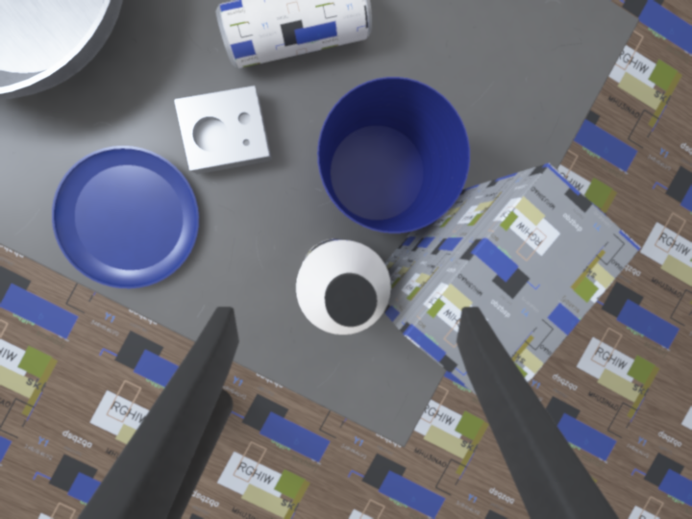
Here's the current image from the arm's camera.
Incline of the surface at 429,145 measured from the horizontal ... 80°
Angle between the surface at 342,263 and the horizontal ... 63°
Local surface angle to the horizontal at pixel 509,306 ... 0°
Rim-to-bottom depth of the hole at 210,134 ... 0.5 inches
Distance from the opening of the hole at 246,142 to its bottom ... 0.2 inches
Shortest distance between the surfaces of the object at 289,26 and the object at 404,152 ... 2.8 inches
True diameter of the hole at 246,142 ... 0.3 inches
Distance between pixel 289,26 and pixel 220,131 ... 4.5 inches
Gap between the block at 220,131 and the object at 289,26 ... 0.8 inches
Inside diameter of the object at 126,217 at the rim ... 5.2 inches
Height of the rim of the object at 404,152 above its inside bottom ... 3.7 inches
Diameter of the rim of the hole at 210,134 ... 1.3 inches
